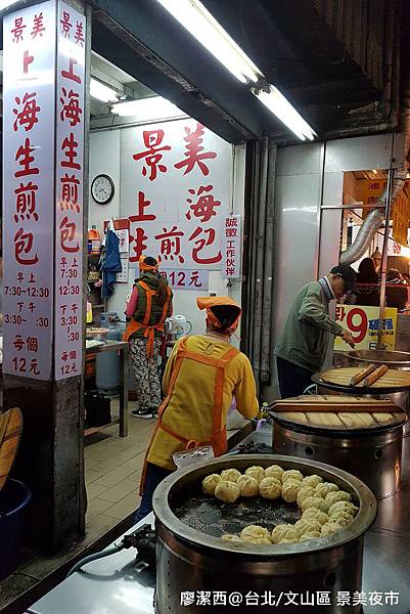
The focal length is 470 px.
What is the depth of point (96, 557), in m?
1.611
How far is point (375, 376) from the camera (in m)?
2.758
